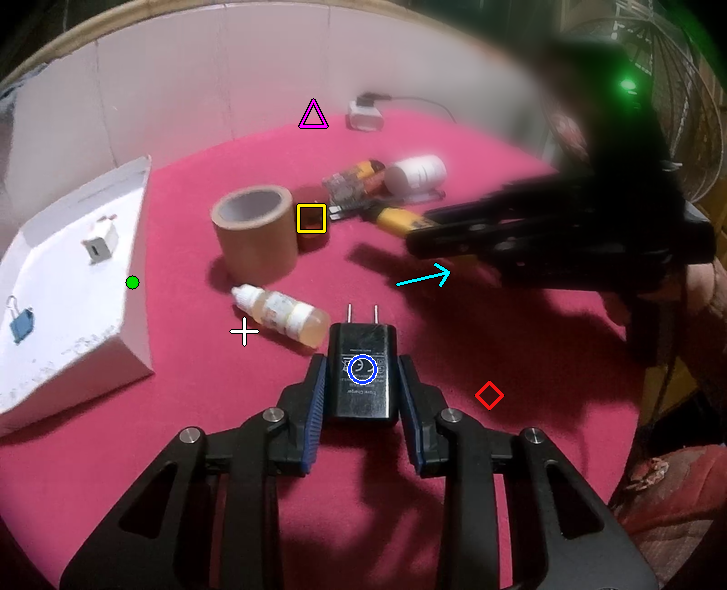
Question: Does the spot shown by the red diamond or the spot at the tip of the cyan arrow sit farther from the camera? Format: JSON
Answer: {"answer": "spot at the tip of the cyan arrow"}

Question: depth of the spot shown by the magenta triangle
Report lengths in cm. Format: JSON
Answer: {"answer_cm": 44.3}

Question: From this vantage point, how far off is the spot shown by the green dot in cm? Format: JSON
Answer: {"answer_cm": 12.9}

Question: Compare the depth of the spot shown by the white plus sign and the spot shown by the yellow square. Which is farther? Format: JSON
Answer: {"answer": "spot shown by the yellow square"}

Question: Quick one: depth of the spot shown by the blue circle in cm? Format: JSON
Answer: {"answer_cm": 10.8}

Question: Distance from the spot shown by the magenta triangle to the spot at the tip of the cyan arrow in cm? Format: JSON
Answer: {"answer_cm": 44.0}

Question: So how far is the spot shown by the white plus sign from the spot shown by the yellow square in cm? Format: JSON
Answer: {"answer_cm": 8.5}

